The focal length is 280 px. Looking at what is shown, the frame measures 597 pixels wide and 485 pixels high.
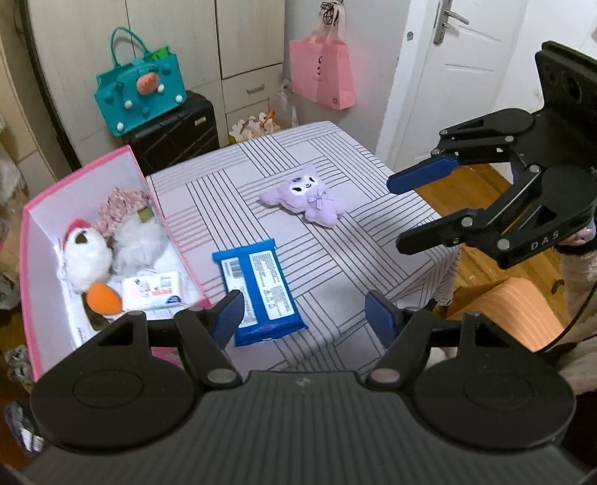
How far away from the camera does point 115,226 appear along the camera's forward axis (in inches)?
12.29

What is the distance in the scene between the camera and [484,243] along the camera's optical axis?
0.127 meters

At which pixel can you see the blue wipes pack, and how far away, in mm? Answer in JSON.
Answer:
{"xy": [258, 289], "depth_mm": 315}

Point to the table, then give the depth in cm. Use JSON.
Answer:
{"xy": [373, 231], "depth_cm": 39.9}

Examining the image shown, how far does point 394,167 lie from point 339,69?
0.520 metres

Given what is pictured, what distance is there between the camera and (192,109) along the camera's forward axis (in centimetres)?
85.1

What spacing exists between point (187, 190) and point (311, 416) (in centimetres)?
43.9

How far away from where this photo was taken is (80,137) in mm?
750

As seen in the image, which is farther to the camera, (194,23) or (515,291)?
(194,23)

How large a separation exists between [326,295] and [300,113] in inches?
44.28

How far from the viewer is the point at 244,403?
1.82 inches

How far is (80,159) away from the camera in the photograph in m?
0.799

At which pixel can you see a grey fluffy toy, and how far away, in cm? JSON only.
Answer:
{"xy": [140, 239], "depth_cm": 30.6}

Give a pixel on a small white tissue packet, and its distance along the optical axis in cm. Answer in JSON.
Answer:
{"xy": [153, 293], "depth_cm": 28.8}

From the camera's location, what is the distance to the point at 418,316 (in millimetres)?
93

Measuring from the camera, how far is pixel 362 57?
0.819 metres

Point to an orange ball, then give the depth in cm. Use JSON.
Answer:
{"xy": [105, 299], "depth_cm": 26.9}

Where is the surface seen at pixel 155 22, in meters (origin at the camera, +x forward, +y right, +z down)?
(0.671, -0.513, -0.734)

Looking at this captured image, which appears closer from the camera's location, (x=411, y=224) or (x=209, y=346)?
(x=209, y=346)

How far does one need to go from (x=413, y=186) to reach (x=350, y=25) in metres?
0.907

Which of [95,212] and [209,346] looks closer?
[209,346]

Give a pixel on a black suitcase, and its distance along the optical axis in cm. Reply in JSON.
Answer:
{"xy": [175, 136], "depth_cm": 85.7}

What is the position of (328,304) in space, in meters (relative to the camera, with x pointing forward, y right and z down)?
(0.325, 0.033, 0.088)
